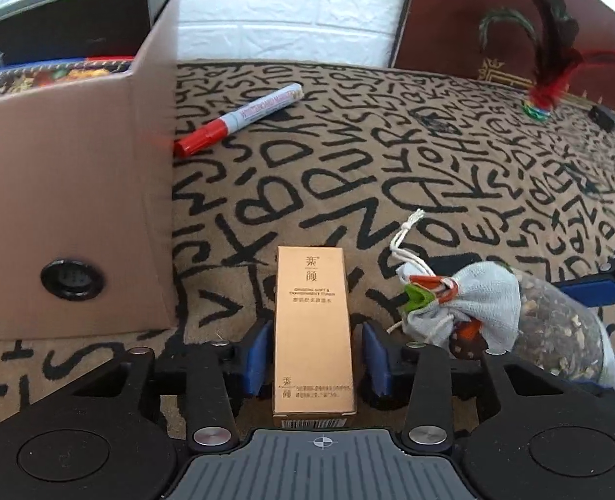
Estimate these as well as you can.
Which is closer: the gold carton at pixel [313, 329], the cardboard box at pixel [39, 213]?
the cardboard box
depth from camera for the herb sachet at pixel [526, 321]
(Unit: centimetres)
about 13.6 cm
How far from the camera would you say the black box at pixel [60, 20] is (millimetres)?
about 93 mm
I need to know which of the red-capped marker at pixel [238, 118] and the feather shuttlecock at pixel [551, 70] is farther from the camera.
the feather shuttlecock
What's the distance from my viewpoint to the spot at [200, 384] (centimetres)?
about 8.2 cm
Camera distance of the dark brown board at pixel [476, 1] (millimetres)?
about 404 mm
